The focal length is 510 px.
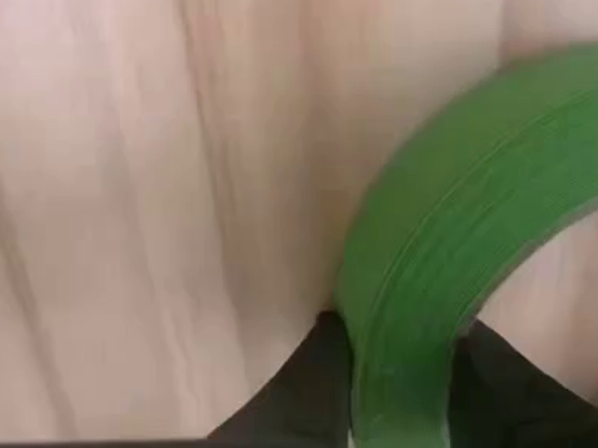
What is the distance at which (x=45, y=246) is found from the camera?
3.45 inches

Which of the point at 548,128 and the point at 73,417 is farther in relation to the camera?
the point at 73,417

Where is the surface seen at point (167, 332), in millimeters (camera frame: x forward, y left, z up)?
(98, 25, -21)

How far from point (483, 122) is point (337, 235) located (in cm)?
3.3

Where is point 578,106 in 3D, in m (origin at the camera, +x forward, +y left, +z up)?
(0.071, -0.041, 0.017)

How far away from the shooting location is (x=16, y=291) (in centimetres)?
9.0

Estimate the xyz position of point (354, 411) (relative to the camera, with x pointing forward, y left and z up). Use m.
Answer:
(0.086, -0.010, -0.033)

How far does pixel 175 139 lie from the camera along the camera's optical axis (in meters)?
0.084

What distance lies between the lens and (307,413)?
62mm

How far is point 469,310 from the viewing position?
0.266ft

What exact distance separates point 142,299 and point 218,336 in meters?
0.016

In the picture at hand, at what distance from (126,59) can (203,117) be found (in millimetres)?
14

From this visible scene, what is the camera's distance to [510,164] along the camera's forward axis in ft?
0.241

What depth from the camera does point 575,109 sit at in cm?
7.1

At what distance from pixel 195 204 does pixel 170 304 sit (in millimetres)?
20

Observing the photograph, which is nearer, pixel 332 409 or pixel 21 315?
pixel 332 409

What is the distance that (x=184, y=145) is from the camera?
0.085 meters

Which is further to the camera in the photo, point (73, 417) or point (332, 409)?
point (73, 417)

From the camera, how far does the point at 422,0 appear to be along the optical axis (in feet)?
0.267
